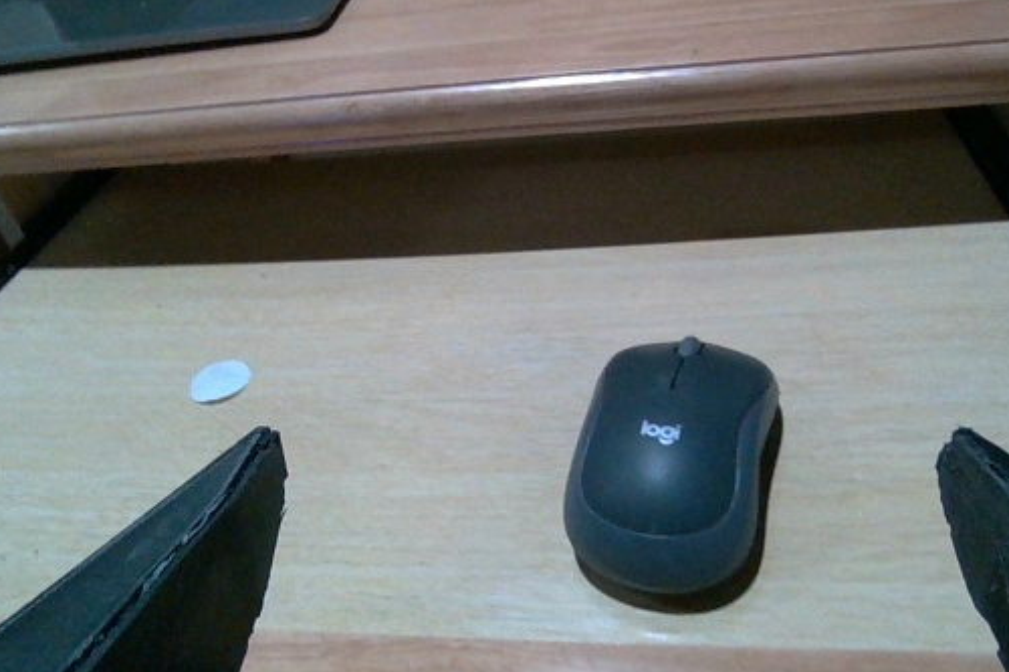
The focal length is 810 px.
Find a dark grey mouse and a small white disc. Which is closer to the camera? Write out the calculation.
Dark grey mouse: pixel (673, 459), depth ≈ 22.3 cm
Small white disc: pixel (218, 380), depth ≈ 33.0 cm
Depths: 22.3 < 33.0
Closer to the camera: dark grey mouse
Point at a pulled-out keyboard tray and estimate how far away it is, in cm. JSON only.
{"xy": [398, 352], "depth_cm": 32.8}
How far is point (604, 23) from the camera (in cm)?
36.2
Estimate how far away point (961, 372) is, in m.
0.276
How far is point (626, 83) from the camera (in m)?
0.318
